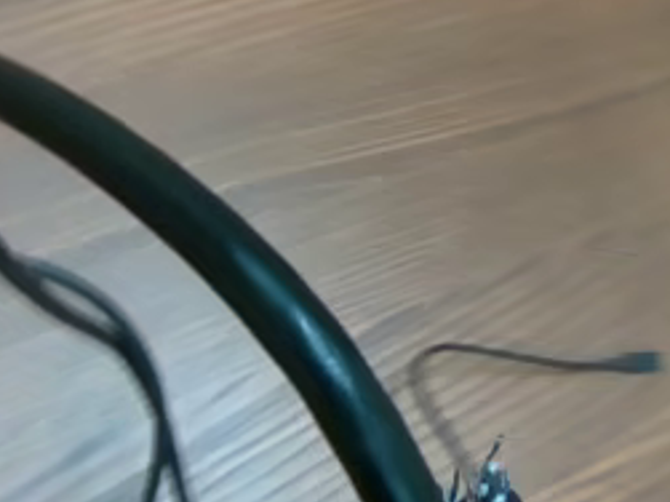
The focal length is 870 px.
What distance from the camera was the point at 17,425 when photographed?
17.10 inches

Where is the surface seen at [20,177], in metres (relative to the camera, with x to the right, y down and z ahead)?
(-0.161, -0.039, 0.479)

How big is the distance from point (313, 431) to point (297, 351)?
1.288ft

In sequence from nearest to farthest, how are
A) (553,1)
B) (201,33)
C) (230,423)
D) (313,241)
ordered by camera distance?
(230,423) < (313,241) < (201,33) < (553,1)

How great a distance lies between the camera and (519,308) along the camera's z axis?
0.512 meters

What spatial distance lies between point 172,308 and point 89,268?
4.6 centimetres

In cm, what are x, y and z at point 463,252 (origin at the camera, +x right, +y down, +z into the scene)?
(7.8, 0.1, 51.7)

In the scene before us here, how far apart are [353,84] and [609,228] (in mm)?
189

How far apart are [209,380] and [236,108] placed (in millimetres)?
162

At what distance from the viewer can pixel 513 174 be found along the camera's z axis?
1.790 ft

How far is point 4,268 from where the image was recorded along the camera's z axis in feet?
1.495

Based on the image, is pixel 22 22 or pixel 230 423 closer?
pixel 230 423

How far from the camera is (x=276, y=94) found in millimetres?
530

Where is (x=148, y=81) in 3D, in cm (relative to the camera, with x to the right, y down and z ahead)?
(-10.5, -9.8, 51.6)

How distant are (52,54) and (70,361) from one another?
17.6 cm

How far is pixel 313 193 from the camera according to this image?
1.676ft

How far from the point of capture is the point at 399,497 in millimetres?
75

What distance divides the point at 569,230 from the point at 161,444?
0.898ft

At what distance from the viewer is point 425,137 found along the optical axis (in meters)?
0.541

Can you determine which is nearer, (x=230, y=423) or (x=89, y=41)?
(x=230, y=423)

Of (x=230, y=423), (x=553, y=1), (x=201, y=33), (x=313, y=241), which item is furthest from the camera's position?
(x=553, y=1)

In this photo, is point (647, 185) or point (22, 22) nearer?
point (22, 22)

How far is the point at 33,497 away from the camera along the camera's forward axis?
0.424m
